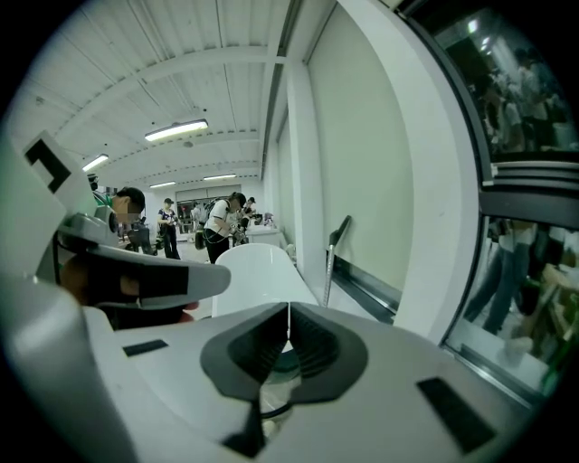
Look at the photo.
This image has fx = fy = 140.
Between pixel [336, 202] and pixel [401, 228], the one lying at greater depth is pixel [336, 202].
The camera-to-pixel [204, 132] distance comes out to 232.8 centimetres.
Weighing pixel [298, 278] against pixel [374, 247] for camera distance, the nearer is pixel [374, 247].
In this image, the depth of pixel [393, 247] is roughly 44.8 centimetres.
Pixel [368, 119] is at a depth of 46.0 centimetres.
